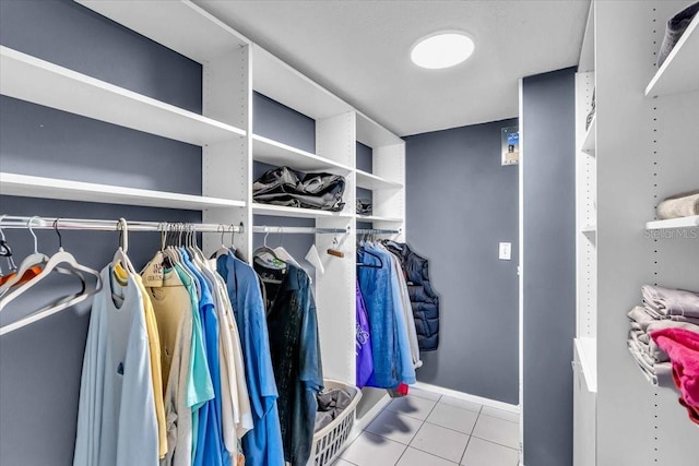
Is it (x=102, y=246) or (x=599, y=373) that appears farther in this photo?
(x=102, y=246)

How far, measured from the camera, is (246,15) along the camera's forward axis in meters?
1.34

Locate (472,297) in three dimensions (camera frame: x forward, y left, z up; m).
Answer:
(2.72, -1.05, -0.55)

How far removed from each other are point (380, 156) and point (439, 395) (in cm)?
224

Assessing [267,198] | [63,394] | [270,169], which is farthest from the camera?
[270,169]

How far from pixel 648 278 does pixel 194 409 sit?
1452 millimetres

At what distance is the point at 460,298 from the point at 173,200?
2.37 m

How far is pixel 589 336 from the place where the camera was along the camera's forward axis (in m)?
1.69

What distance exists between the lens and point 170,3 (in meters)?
1.15

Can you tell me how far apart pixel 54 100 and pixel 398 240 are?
2.47m

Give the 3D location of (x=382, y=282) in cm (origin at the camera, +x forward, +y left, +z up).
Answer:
(223, -23, -34)

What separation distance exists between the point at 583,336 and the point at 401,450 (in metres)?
1.31

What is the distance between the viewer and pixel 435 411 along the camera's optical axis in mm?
2549

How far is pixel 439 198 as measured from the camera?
9.37 ft

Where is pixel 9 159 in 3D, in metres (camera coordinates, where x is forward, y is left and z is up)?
(1.00, 1.06, 0.23)

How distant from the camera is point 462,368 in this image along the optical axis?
275cm

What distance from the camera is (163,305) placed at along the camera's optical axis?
1.13 meters

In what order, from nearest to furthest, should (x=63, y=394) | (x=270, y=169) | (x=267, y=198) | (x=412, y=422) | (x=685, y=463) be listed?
(x=685, y=463) → (x=63, y=394) → (x=267, y=198) → (x=270, y=169) → (x=412, y=422)

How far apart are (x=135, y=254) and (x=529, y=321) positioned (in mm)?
2074

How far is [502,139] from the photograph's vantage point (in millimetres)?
2580

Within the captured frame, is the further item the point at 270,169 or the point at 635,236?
the point at 270,169

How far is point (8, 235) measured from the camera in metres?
1.00

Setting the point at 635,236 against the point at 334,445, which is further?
the point at 334,445
